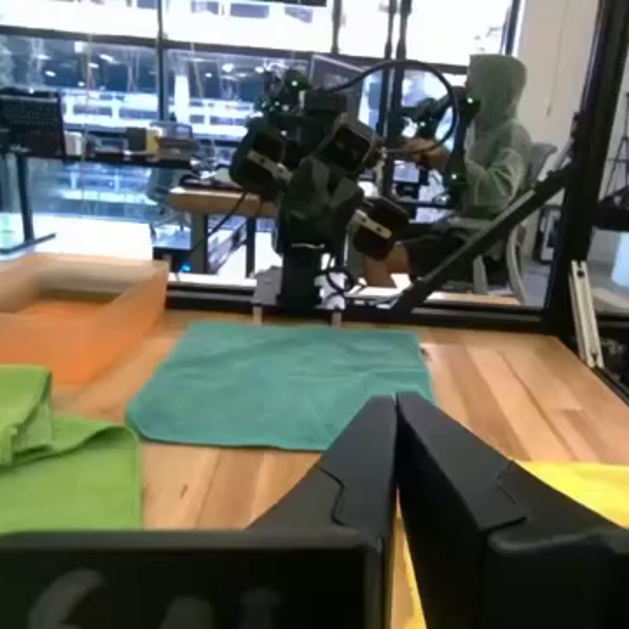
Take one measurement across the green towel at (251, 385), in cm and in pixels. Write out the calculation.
Real size ≈ 27.7 cm
Endpoints: (150, 380), (429, 394)
Apparent size = √((429 - 150)² + (394 - 380)²) = 279 px
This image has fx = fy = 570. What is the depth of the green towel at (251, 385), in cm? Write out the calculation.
Depth = focal length × real size / apparent size = 570 × 27.7 / 279 = 56.6 cm
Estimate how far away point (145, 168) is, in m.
3.483
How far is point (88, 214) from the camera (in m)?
3.954
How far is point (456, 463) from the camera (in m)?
0.074
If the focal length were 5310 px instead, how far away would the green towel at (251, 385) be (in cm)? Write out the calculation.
Depth = focal length × real size / apparent size = 5310 × 27.7 / 279 = 527.2 cm
